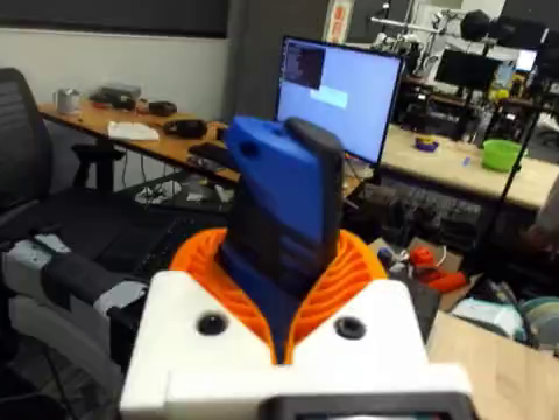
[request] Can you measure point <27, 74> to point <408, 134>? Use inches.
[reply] 84.9 in
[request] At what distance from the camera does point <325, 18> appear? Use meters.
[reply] 2.870 m
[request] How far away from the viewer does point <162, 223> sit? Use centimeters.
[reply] 100.6 cm
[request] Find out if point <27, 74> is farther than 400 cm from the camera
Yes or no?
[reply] No
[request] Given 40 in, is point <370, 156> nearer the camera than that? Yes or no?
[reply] No
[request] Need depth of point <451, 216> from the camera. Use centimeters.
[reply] 288.9 cm
